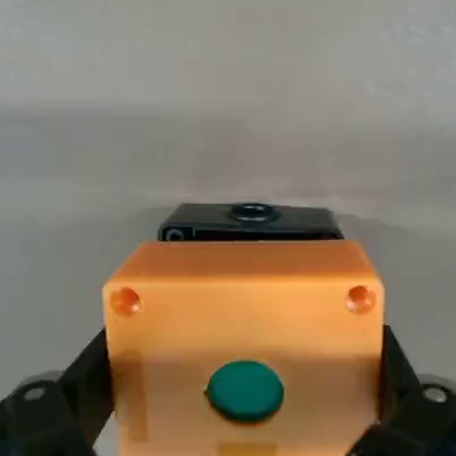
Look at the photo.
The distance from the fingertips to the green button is 1.4 inches.
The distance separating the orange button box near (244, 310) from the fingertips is 1.7 inches.
